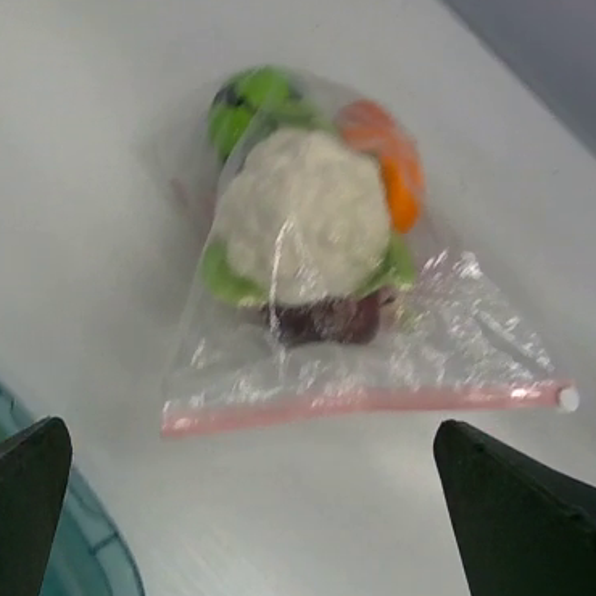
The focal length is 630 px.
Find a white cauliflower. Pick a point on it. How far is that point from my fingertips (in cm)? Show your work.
Where the fingertips would meet: pixel (256, 436), depth ~ 14.9 cm
White cauliflower: pixel (303, 221), depth ~ 37.0 cm
Ahead = object depth - fingertip depth = 37.0 - 14.9 = 22.1 cm
Right of the fingertips ~ 2.5 cm
Down from the fingertips ~ -9.8 cm
Total distance = sqrt(ahead**2 + right**2 + down**2) = sqrt(22.1**2 + 2.5**2 + (-9.8)**2) = 24.3 cm
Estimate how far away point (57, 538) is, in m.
0.349
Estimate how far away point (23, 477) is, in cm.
12.0
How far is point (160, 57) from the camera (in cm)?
54.6
